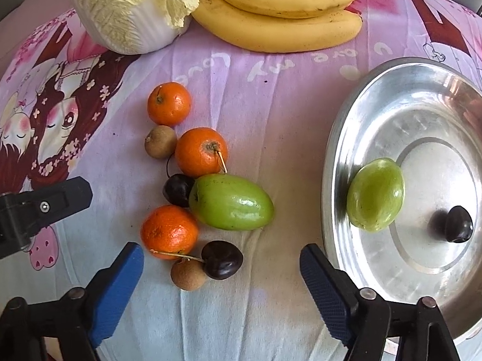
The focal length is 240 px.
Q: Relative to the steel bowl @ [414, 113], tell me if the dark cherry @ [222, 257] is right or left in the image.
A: left
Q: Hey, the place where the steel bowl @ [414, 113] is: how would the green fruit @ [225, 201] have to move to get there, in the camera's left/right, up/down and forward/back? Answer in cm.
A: right by 17 cm, up by 7 cm and forward by 0 cm
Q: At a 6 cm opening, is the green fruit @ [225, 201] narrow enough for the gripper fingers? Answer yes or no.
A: yes
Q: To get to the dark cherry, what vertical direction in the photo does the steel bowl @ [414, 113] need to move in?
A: down
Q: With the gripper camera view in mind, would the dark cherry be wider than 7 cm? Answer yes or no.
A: no
